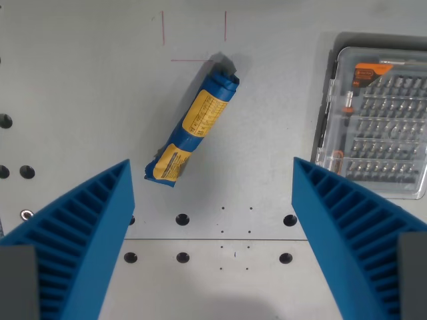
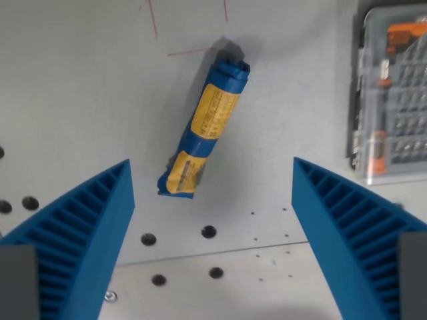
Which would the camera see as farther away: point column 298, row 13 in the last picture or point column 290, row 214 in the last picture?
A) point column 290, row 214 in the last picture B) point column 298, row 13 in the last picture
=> A) point column 290, row 214 in the last picture
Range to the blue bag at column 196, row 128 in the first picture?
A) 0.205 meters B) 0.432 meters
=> B) 0.432 meters
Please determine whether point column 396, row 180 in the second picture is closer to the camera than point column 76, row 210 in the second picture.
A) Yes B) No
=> B) No
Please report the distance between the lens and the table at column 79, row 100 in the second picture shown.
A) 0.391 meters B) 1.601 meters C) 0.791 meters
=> A) 0.391 meters
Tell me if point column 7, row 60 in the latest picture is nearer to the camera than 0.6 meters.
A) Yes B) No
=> A) Yes
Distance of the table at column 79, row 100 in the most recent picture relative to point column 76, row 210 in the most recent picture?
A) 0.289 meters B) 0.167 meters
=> A) 0.289 meters
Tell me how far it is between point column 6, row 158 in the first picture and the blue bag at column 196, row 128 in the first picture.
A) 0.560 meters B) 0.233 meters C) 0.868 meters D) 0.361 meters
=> B) 0.233 meters
